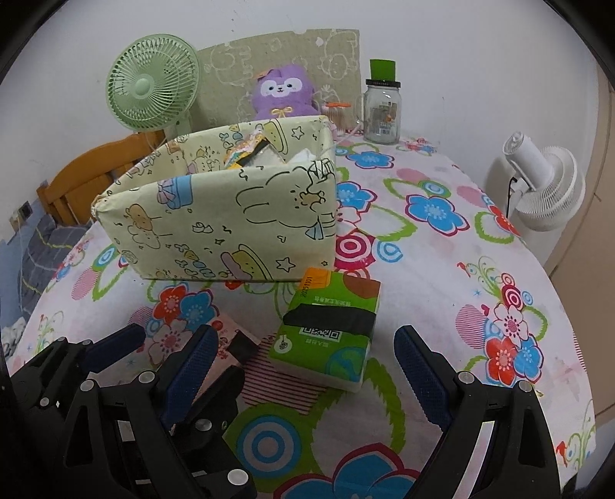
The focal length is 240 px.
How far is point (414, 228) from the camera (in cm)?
22.3
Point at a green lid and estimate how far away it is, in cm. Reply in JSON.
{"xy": [383, 70], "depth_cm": 32.3}
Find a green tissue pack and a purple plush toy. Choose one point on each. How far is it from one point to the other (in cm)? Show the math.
Green tissue pack: at (323, 340), depth ≈ 12.4 cm
Purple plush toy: at (283, 94), depth ≈ 39.7 cm
Difference across the image ≈ 39.4 cm
Depth difference = 39.7 - 12.4 = 27.3 cm
Straight-line distance = sqrt(difference across the image^2 + depth difference^2) = sqrt(39.4^2 + 27.3^2) = 47.9 cm
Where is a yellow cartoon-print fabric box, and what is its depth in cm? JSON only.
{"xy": [180, 217], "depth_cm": 14.0}
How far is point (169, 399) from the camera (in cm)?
6.1
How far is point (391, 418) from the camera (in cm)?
10.8
